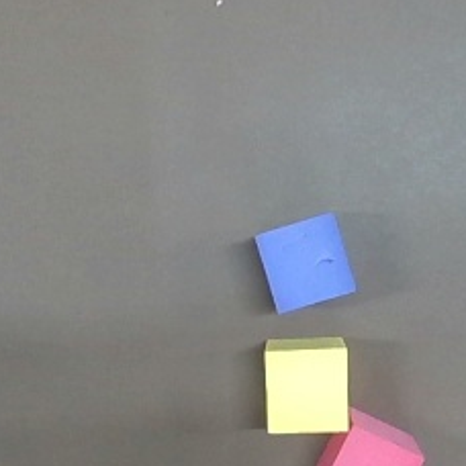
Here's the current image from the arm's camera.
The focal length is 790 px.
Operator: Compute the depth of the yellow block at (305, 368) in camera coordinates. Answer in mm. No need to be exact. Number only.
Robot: 577
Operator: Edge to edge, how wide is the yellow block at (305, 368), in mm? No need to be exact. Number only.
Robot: 58
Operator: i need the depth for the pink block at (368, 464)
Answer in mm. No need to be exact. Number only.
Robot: 586
